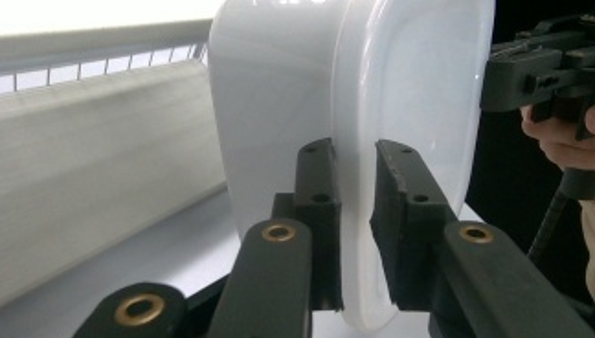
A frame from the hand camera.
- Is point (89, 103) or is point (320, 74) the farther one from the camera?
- point (89, 103)
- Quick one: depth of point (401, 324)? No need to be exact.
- 39 centimeters
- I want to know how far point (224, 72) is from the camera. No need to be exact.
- 16 centimeters
